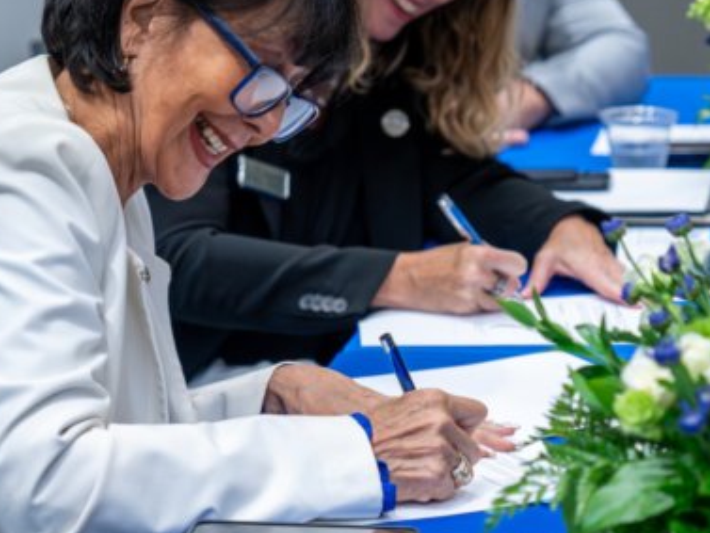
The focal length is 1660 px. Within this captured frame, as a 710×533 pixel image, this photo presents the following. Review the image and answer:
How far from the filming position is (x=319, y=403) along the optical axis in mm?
2032

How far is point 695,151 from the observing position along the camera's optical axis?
138 inches

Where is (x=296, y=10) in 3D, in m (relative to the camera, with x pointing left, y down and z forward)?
(0.07, -0.29, 1.88)

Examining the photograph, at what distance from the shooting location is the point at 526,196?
2.97 meters

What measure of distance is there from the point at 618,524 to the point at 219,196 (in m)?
1.58

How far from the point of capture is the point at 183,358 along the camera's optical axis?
2.82 meters

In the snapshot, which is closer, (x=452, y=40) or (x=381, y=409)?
(x=381, y=409)

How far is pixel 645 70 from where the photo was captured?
13.6 ft

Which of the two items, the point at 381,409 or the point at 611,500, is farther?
the point at 381,409

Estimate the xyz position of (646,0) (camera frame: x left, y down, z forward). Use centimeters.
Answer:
(-116, -106, 665)

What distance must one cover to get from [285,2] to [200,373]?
43.0 inches

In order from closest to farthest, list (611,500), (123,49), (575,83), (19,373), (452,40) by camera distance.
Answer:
1. (611,500)
2. (19,373)
3. (123,49)
4. (452,40)
5. (575,83)

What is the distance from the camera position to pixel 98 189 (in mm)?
1715

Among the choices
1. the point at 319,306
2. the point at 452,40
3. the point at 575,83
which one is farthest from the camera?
the point at 575,83

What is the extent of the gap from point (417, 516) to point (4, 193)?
20.7 inches

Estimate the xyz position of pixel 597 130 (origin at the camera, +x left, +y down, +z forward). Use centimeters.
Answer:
(-56, -31, 386)

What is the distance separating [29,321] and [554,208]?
1.46 metres

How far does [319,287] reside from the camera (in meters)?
2.63

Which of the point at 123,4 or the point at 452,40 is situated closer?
the point at 123,4

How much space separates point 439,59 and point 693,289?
5.55 ft

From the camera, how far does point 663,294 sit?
1.48 m

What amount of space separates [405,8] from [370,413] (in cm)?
125

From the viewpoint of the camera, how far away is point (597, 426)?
1400 mm
